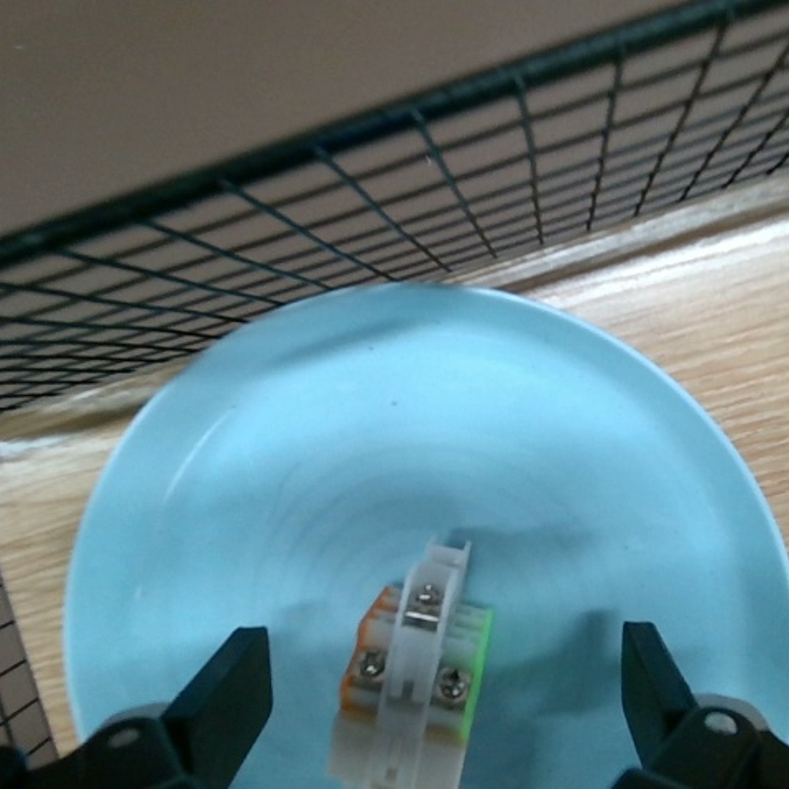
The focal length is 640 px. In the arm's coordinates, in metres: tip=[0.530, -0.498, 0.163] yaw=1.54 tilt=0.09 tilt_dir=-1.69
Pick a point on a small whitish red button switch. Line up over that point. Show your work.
Small whitish red button switch: pixel (415, 666)
Going straight down, the gripper lands at: (448, 642)
Gap right in the image ≈ -0.005 m
Gap up in the image ≈ 0.002 m
Image right, in the arm's axes = (cos(yaw), sin(yaw)) = (cos(1.54), sin(1.54)) = (0.031, 1.000)
Image up, in the arm's axes = (-sin(yaw), cos(yaw)) = (-1.000, 0.031)
Move = gap right · image right + gap up · image up = -0.005 · (0.031, 1.000) + 0.002 · (-1.000, 0.031) = (-0.002, -0.005) m
New position = tip + move = (0.530, -0.498) + (-0.002, -0.005) = (0.528, -0.503) m
Distance to move = √((-0.002)² + (-0.005)²) = 0.005 m
Lined up before moving (within 0.02 m)? 0.005 < 0.02, so yes
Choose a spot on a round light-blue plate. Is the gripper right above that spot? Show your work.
Round light-blue plate: pixel (452, 446)
Going straight down, the gripper lands at: (448, 642)
Gap right in the image ≈ 0.000 m
Gap up in the image ≈ 0.048 m
Image right, in the arm's axes = (cos(yaw), sin(yaw)) = (cos(1.54), sin(1.54)) = (0.031, 1.000)
Image up, in the arm's axes = (-sin(yaw), cos(yaw)) = (-1.000, 0.031)
Move = gap right · image right + gap up · image up = 0.000 · (0.031, 1.000) + 0.048 · (-1.000, 0.031) = (-0.048, 0.001) m
New position = tip + move = (0.530, -0.498) + (-0.048, 0.001) = (0.482, -0.497) m
Distance to move = √((-0.048)² + 0.001²) = 0.048 m
Lined up (within 0.02 m)? 0.048 ≥ 0.02, so no
